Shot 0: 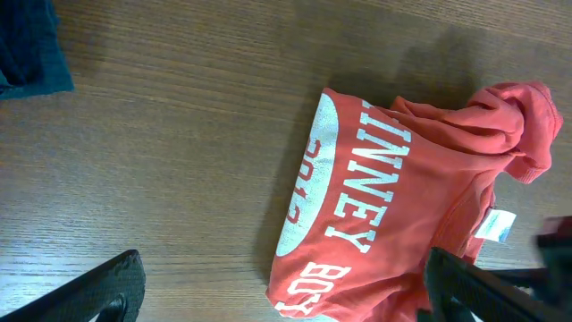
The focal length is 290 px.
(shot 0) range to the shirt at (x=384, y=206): 24.0cm
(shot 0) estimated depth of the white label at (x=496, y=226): 29.6cm
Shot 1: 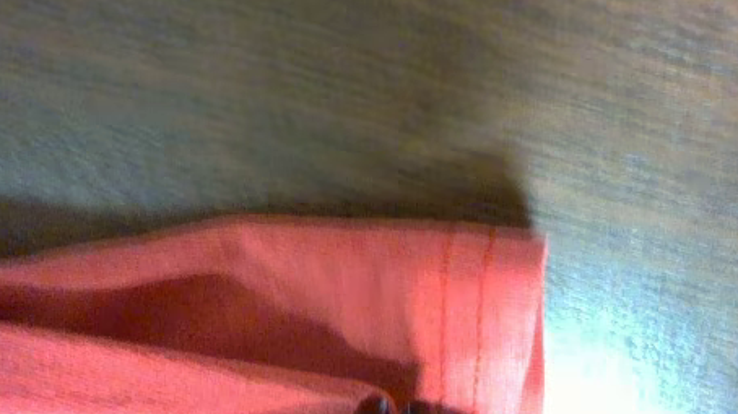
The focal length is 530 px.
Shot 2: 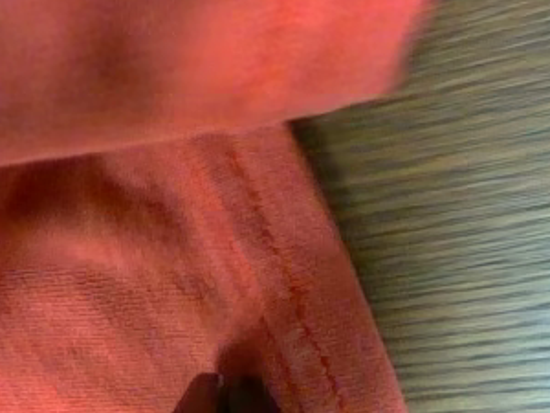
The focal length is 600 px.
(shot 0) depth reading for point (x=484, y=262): 34.5cm
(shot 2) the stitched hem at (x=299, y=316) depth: 9.0cm
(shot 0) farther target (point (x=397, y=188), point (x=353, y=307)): point (x=353, y=307)
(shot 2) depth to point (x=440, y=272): 8.7cm
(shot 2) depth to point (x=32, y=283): 9.4cm
